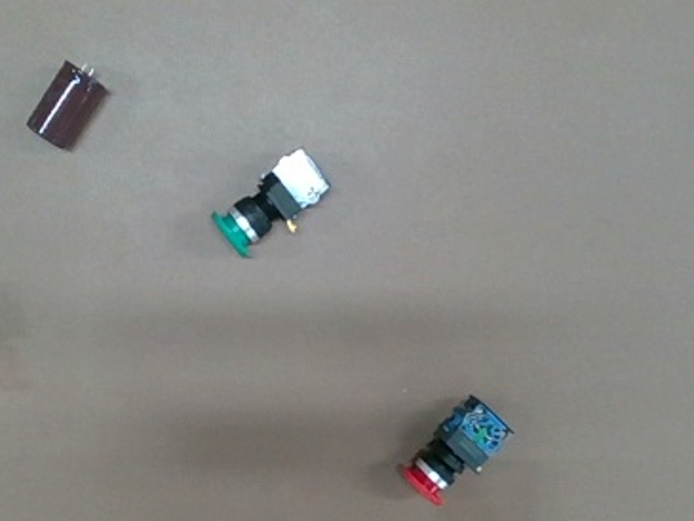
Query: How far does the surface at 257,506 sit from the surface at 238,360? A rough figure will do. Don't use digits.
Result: One hundred fifteen millimetres
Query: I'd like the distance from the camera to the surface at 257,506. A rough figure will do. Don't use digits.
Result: Five hundred forty-one millimetres
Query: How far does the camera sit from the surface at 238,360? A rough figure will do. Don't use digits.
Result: Five hundred twenty-nine millimetres
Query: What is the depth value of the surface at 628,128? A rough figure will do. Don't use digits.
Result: Five hundred forty-six millimetres
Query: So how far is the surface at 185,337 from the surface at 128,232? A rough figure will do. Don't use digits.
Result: Eighty-five millimetres
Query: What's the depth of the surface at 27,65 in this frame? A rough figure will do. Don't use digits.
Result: Four hundred ninety-four millimetres
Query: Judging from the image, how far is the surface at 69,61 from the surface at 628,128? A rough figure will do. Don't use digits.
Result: Three hundred ninety millimetres
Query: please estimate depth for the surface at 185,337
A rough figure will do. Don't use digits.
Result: Five hundred twenty-four millimetres
